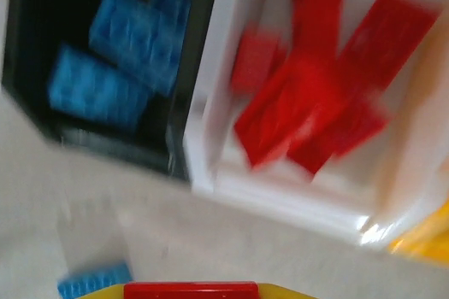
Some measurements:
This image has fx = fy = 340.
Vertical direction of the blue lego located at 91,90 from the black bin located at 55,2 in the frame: down
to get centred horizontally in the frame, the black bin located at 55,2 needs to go right.
